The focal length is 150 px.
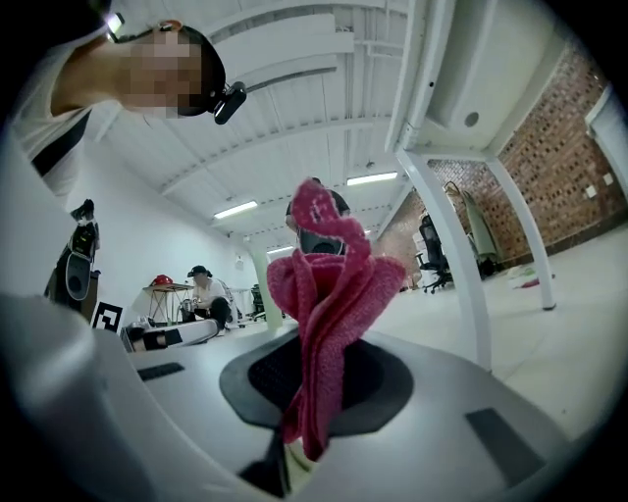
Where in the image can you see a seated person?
[206,292]

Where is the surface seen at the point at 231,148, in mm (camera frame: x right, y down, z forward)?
(-1561, -1865, 2121)

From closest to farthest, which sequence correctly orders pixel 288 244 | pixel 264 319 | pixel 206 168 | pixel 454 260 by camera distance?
pixel 454 260, pixel 206 168, pixel 264 319, pixel 288 244

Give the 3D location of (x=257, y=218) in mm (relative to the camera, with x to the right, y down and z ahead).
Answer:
(-1888, -1060, 4392)

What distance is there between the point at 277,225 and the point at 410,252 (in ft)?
14.651

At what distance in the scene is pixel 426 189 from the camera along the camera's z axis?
0.340m

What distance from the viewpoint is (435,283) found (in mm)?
1963

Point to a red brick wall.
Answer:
(560, 167)

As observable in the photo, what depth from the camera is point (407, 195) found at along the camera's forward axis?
3621 mm

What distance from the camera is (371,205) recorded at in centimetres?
475.2

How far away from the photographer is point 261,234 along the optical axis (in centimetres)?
546.1

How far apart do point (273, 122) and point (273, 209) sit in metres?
2.502

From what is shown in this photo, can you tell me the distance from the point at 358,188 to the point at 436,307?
3363 mm

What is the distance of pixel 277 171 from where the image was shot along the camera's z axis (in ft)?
9.470

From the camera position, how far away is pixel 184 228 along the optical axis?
2.963 meters

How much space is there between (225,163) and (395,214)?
16.146 feet

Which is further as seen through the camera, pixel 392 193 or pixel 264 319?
pixel 392 193

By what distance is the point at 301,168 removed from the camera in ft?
9.665

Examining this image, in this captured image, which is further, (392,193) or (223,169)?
(392,193)
